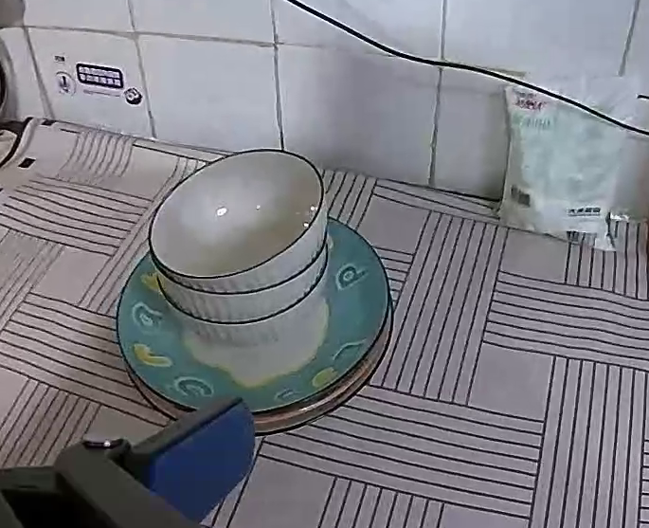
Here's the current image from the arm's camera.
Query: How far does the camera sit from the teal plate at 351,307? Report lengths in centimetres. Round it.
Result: I'd estimate 51 centimetres.
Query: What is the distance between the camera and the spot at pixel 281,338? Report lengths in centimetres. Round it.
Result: The camera is 46 centimetres from the spot at pixel 281,338.
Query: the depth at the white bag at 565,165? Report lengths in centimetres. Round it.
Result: The camera is 53 centimetres from the white bag at 565,165.
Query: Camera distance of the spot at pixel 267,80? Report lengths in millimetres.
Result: Approximately 632 millimetres.
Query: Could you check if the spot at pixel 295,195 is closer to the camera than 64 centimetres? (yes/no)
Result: Yes.
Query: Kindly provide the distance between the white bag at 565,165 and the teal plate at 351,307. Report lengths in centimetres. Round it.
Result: About 20 centimetres, straight-line.
